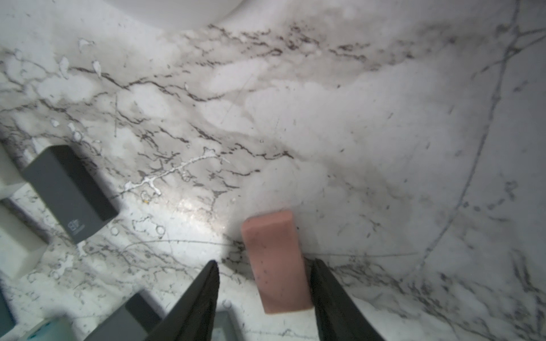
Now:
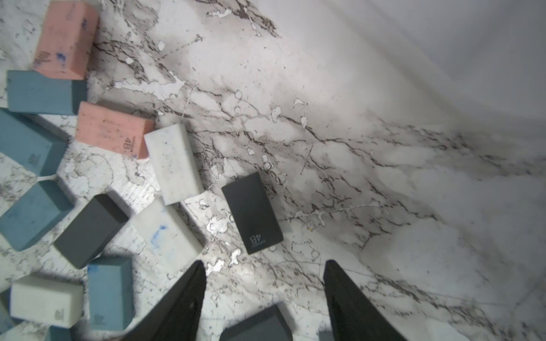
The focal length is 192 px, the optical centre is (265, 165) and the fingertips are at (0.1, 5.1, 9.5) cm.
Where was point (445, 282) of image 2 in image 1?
[322, 237]
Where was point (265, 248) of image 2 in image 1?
[101, 233]
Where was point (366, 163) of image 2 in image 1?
[184, 102]
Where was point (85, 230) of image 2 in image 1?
out of view
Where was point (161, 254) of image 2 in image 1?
out of view
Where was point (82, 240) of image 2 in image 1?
out of view
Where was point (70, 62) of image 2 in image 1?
out of view
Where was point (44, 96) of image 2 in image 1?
out of view
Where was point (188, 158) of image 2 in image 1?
out of view
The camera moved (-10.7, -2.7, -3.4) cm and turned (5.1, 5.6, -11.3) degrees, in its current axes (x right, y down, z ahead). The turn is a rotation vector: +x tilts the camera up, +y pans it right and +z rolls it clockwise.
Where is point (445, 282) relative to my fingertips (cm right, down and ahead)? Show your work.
Match in image 1: (322, 237)
Lens distortion: small
With the camera's turn undone = (322, 237) rotated by (-5.1, -5.6, 11.3) degrees = (287, 264)
Parallax in x = 287 − 445 = -158 px
Pixels from centre = 287 − 265 = 22 px
Depth = (focal length × move right − pixels from centre × move ahead) / parallax = (192 × (-10.7) − 22 × (-3.4)) / (-158) = (-2054.4 − (-74.8)) / (-158) = -1979.6 / (-158) = 12.5 cm
Right of the camera ≈ 11.7 cm
Down from the camera ≈ 7.2 cm
Offset = (right, down, depth) − fingertips = (11.7, 7.2, 12.5) − (0.1, 5.1, 9.5) = (11.6, 2.1, 3.0) cm
Between the fingers? no
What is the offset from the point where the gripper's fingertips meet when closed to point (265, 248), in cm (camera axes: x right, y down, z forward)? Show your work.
Match in image 1: (101, 233)
Lens distortion: small
With the camera's turn undone = (101, 233) rotated by (-5.1, -5.6, 11.3) degrees = (46, 220)
Parallax in x = 46 − 265 = -219 px
Pixels from centre = 46 − 265 = -219 px
Depth = (focal length × move right − pixels from centre × move ahead) / parallax = (192 × (-10.7) − (-219) × (-3.4)) / (-219) = (-2054.4 − 744.6) / (-219) = -2799 / (-219) = 12.8 cm
Right of the camera ≈ 0.0 cm
Down from the camera ≈ 5.2 cm
Offset = (right, down, depth) − fingertips = (0.0, 5.2, 12.8) − (0.1, 5.1, 9.5) = (-0.1, 0.1, 3.3) cm
Between the fingers? no
